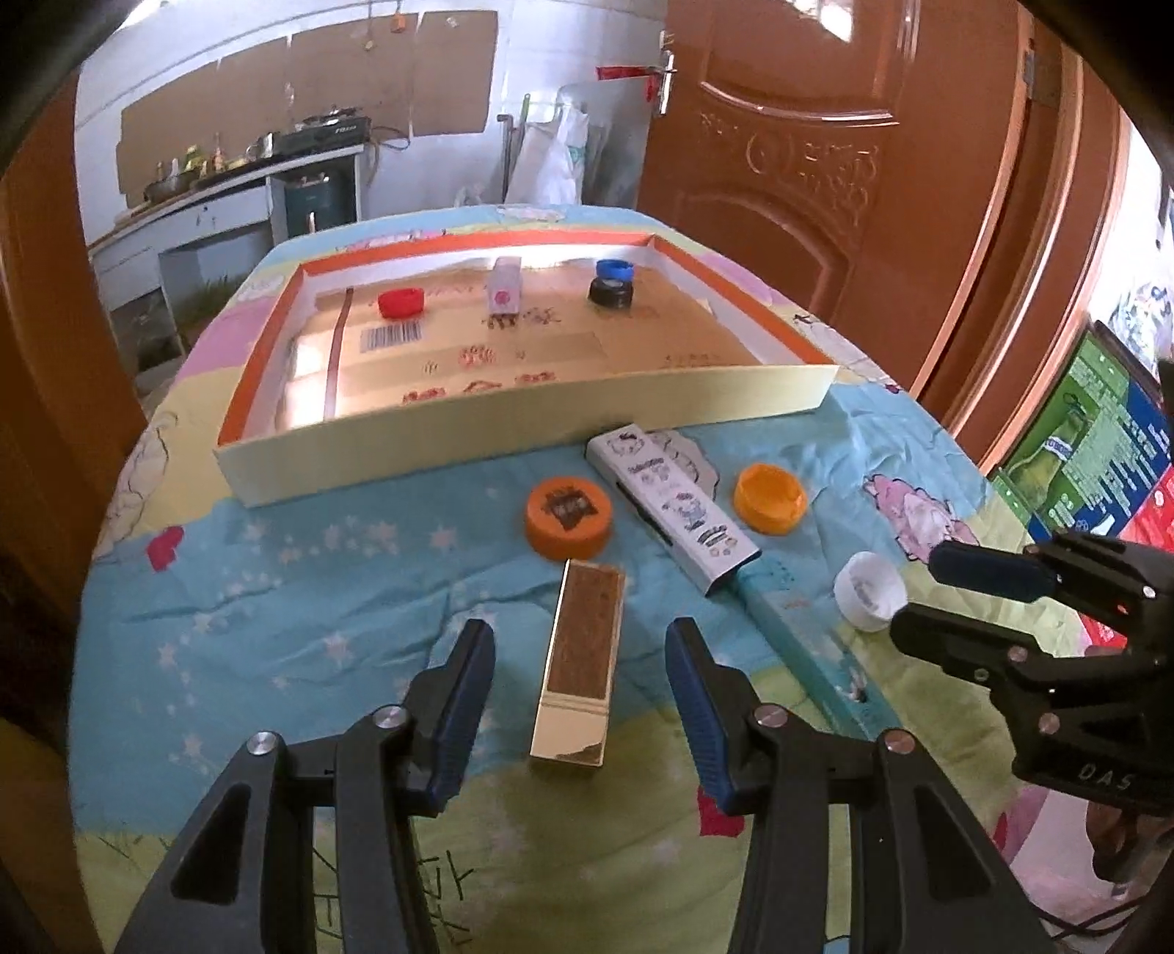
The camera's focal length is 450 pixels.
in the picture, is the black cap at (611, 294) down or up relative to the white printed box at (672, 507)? Answer: Up
On screen, must the gold-edged brown box at (584, 646) move down or up to reach the upturned orange cap at (771, 500)? Answer: Up
Across the image, toward the cardboard tray at (514, 441), which way does the upturned orange cap at (771, 500) need to go? Left or right? Answer: Left
Is the red cap at (402, 303) on the right-hand or left-hand side of the black cap at (611, 294) in this picture? Answer: Left
Which way does the small box at (505, 290) need to move relative to the camera to reach the gold-edged brown box at (584, 646), farther or closer? Answer: Closer
If the white printed box at (672, 507) had to go to where the cardboard tray at (514, 441) is, what would the move be in the camera's left/right, up/down and forward/back directions? Give it in inches. Roughly is fine. Answer: Left: 2 inches, then up: 1 inch, then forward: 1 inch
Going from the upturned orange cap at (771, 500) to the small box at (505, 290), what are the camera-frame left/right, up/down and forward/back distances? Give it in inches. Roughly is fine. Answer: Left: 5 inches, then up: 5 inches, then forward: 3 inches
Is the gold-edged brown box at (584, 646) sitting left or right of the red cap at (402, 303) in the photo? Answer: Right
